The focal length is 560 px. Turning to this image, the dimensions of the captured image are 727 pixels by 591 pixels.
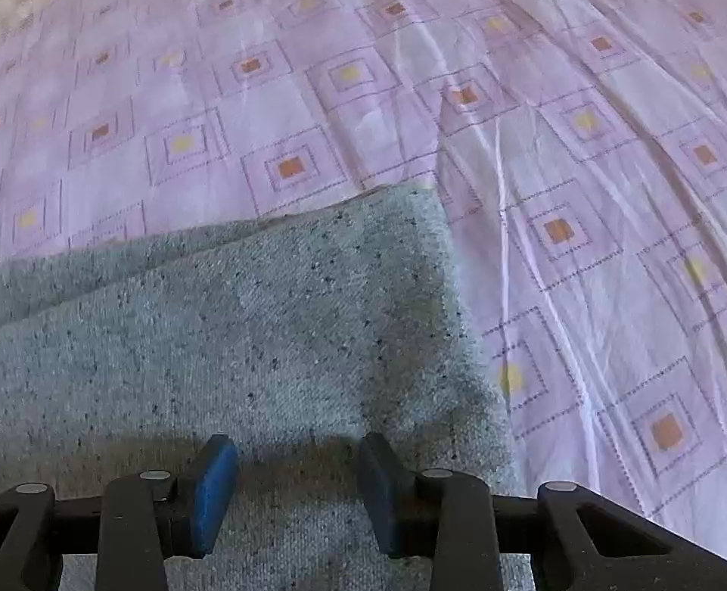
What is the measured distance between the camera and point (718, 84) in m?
0.233

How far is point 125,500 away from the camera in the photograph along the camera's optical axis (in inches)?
3.12

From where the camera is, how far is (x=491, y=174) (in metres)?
0.222

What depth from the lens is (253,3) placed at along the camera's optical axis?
32.3 centimetres

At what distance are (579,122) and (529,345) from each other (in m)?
0.111

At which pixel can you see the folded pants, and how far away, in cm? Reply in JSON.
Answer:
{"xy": [168, 361], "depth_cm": 16.8}

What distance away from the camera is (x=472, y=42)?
0.868ft

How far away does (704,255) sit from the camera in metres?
0.188

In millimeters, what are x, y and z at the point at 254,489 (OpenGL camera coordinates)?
(-29, -53, -146)

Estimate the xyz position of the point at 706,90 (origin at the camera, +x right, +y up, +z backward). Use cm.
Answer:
(17.3, 10.2, -23.2)

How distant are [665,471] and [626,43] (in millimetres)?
215

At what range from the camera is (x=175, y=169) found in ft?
0.823

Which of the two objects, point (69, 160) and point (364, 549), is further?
point (69, 160)

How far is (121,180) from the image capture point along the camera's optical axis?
25.5cm

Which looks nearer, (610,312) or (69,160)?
(610,312)

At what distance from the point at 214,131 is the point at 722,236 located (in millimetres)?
232

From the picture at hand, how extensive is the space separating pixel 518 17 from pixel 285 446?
0.245 metres

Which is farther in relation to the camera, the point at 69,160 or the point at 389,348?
the point at 69,160
